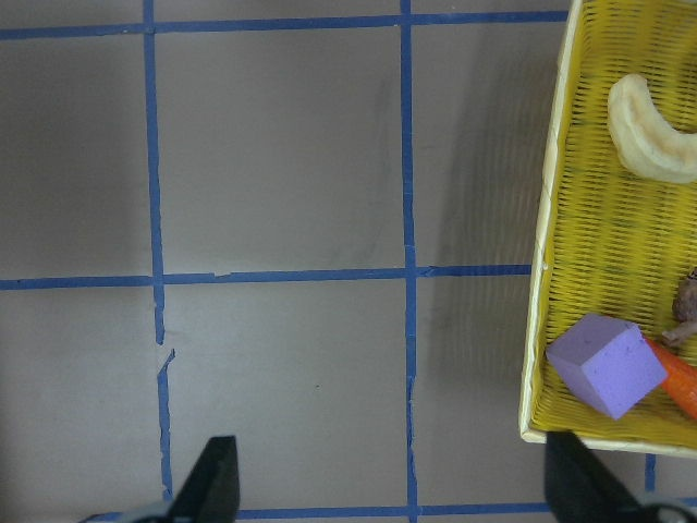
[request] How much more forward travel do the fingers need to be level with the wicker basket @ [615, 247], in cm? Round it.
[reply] Approximately 32 centimetres.
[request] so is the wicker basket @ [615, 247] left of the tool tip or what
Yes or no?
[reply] No.
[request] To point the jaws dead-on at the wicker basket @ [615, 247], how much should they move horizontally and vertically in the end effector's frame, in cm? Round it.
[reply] Right: 24 centimetres / up: 4 centimetres.
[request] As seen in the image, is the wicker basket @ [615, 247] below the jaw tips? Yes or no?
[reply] No.
